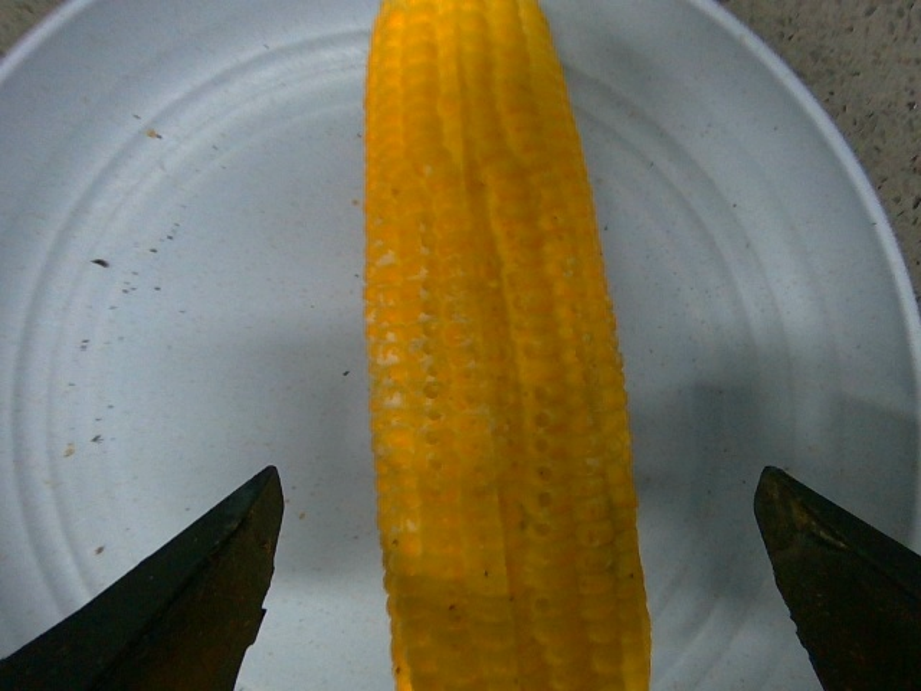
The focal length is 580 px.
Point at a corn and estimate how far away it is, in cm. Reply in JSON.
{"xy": [515, 590], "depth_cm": 9.0}
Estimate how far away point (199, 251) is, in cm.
14.2
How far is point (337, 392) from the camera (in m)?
0.140
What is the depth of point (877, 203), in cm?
11.2
